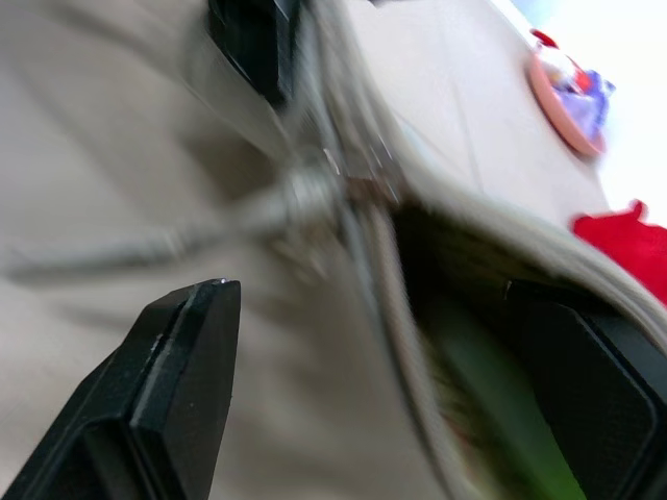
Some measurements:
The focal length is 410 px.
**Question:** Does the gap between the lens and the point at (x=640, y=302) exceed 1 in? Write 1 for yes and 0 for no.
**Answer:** 1

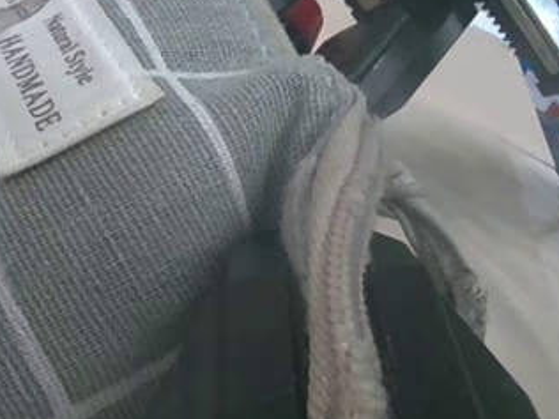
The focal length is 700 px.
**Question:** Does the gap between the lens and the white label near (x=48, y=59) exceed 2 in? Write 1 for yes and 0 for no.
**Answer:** 1

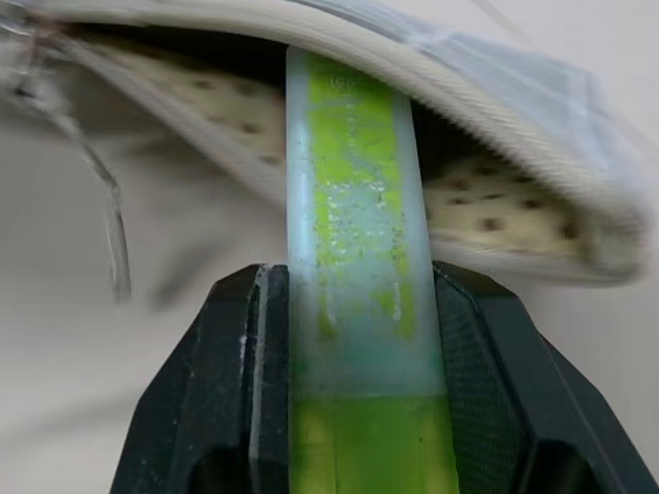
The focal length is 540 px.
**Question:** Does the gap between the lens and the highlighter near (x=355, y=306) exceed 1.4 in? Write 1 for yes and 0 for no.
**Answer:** 1

